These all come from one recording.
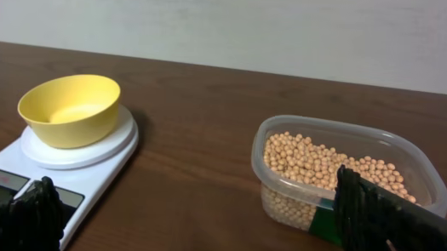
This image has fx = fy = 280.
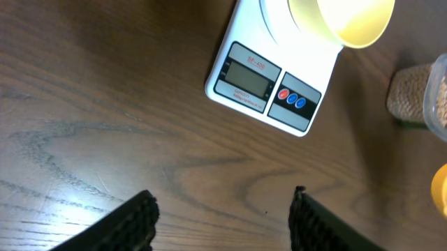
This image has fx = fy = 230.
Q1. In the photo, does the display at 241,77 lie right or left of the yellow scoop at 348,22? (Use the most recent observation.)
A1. left

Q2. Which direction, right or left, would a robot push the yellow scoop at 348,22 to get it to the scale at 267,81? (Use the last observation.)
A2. left

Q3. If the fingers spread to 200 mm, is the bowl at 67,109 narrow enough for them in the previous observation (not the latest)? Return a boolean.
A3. True

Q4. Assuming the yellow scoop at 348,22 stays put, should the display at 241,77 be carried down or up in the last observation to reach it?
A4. up

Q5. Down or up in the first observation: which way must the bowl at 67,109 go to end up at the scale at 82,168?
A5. down

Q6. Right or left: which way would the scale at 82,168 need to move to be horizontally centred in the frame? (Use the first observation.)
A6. right

